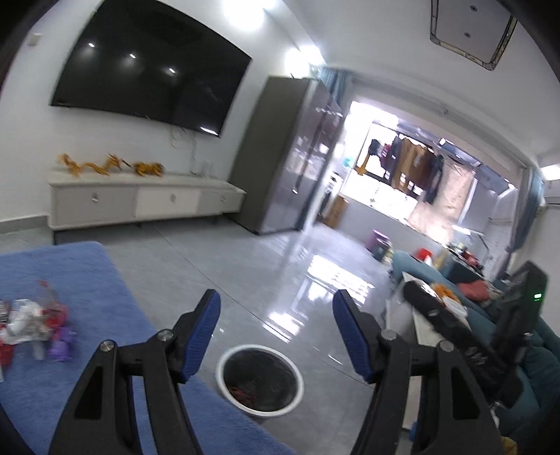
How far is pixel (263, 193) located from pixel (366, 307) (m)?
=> 1.476 meters
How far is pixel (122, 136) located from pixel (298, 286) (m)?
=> 1.752 meters
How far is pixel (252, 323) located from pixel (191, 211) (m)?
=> 1.125 meters
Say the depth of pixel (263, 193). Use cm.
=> 214.7 centimeters
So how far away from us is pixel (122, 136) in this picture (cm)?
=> 111.2 centimeters
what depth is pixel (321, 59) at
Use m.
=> 2.198 meters
